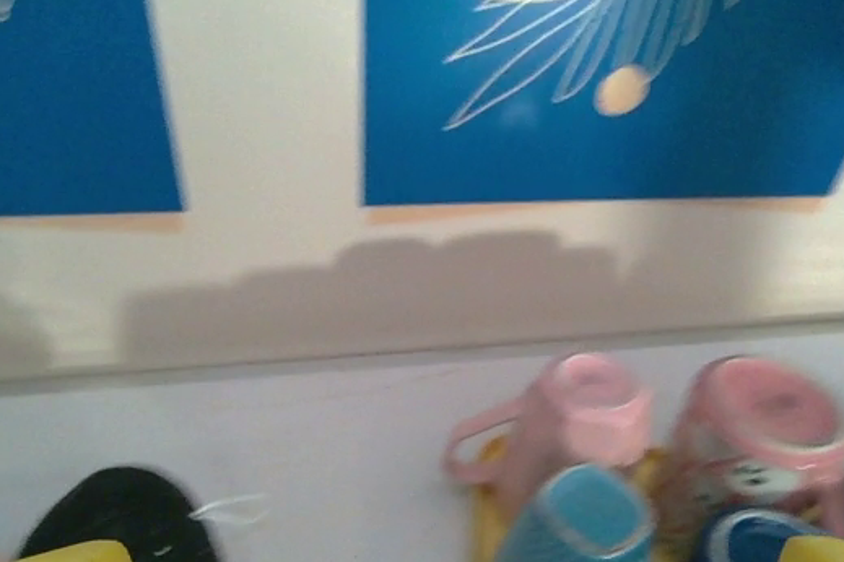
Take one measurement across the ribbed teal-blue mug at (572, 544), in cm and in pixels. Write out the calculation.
Physical size ≈ 7.4 cm
Endpoints: (503, 544), (651, 544)
Apparent size = 651 - 503 = 148 px
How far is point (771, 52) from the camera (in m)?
0.469
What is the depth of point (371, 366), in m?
0.533
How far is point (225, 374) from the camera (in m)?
0.517
